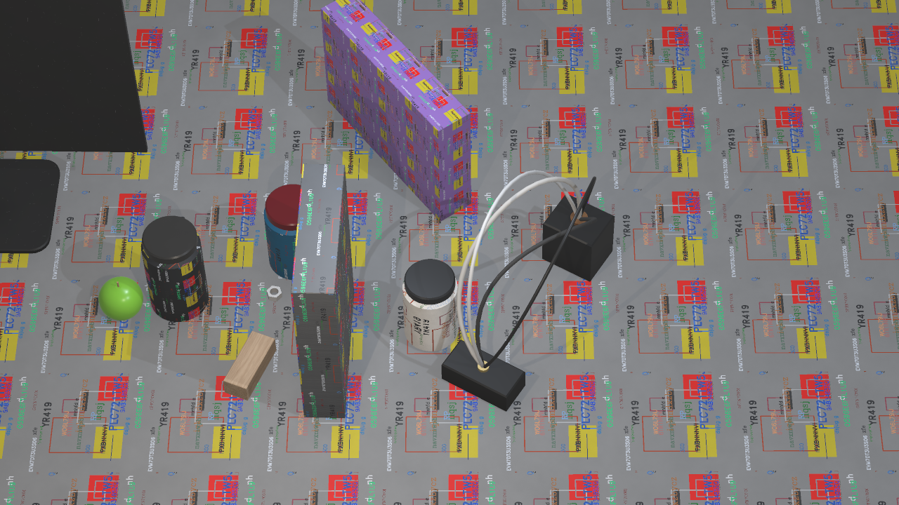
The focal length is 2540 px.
In the real scene, the box at (397,106) and the nut at (275,297) are separated by 0.32 m, point to point.
Measured from the camera, the spot at (384,66) is 3.59 m away.
Relative to the camera, the box at (397,106) sits at a depth of 3.60 m.
The range from the camera to the jar at (174,268) is 3.47 m.
The scene depth at the nut at (275,297) is 3.59 m.
Seen from the camera, the spot at (211,190) lies at a depth of 3.72 m.
The distance between the lens and the spot at (861,180) is 3.72 m.
